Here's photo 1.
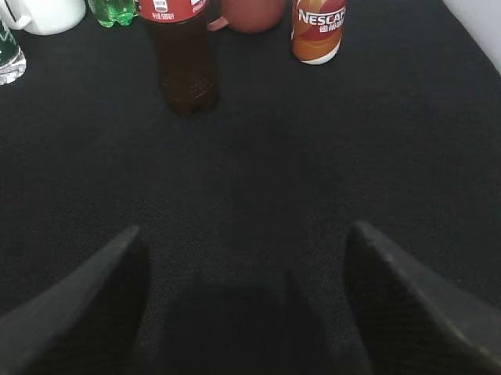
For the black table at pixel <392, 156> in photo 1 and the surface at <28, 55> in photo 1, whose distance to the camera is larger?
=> surface at <28, 55> in photo 1
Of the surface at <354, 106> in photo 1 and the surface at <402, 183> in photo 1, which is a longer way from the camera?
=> surface at <354, 106> in photo 1
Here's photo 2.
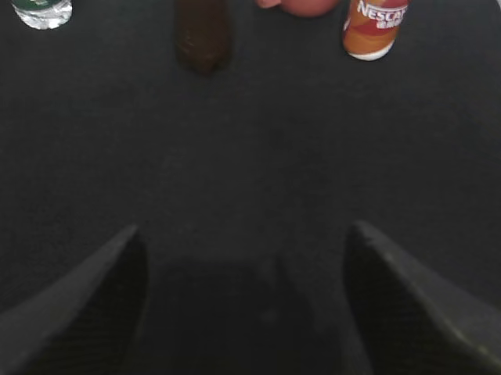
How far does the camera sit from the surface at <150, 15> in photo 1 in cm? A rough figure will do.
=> 30
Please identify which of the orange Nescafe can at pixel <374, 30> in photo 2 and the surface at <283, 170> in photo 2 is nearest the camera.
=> surface at <283, 170> in photo 2
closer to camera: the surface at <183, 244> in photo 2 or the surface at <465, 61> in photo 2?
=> surface at <183, 244> in photo 2
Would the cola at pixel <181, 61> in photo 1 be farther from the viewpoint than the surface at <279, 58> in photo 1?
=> No
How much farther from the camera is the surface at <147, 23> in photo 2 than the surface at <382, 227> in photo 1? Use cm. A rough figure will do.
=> 12
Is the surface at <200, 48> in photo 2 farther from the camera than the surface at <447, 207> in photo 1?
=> Yes
